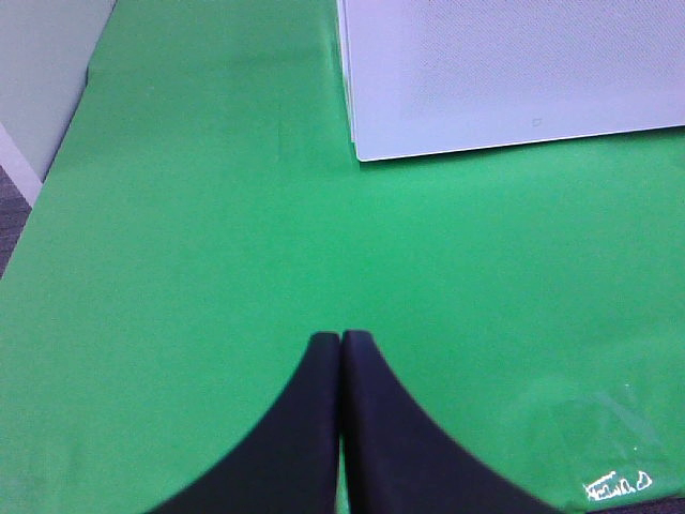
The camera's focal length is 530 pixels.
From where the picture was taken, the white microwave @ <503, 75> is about 45.3cm away.
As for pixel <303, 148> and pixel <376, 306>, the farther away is pixel <303, 148>.
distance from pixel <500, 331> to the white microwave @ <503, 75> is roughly 21.7cm
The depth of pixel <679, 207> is 45.8cm.
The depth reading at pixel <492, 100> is 47.1cm.
